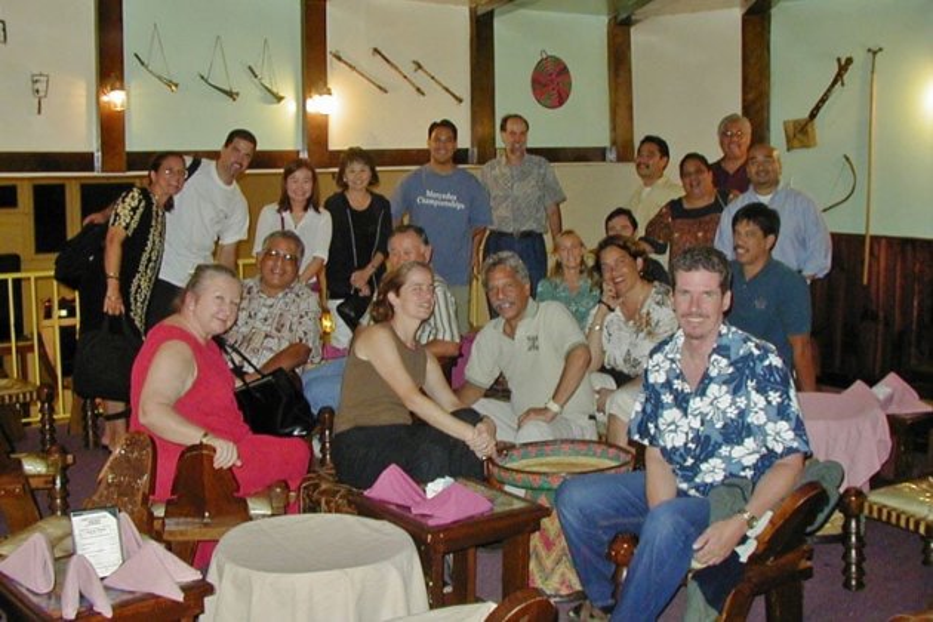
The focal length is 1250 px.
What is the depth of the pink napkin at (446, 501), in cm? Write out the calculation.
Edges: (411, 513), (483, 494)
Real span ~ 20.9 cm
Apparent span = sqrt((483 - 411)**2 + (513 - 494)**2) = 74 px
Depth = focal length * real span / apparent span = 1250 * 20.9 / 74 = 353.0 cm
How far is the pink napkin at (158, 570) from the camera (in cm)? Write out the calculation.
Edges: (126, 560), (183, 600)
Real span ~ 15.9 cm
Apparent span = sqrt((183 - 126)**2 + (600 - 560)**2) = 70 px
Depth = focal length * real span / apparent span = 1250 * 15.9 / 70 = 283.9 cm
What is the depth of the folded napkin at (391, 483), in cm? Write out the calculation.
Edges: (383, 471), (419, 504)
Real span ~ 14.3 cm
Apparent span = sqrt((419 - 383)**2 + (504 - 471)**2) = 49 px
Depth = focal length * real span / apparent span = 1250 * 14.3 / 49 = 364.8 cm
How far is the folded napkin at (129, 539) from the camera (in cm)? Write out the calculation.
Edges: (121, 511), (126, 560)
Real span ~ 11.9 cm
Apparent span = sqrt((126 - 121)**2 + (560 - 511)**2) = 49 px
Depth = focal length * real span / apparent span = 1250 * 11.9 / 49 = 303.6 cm
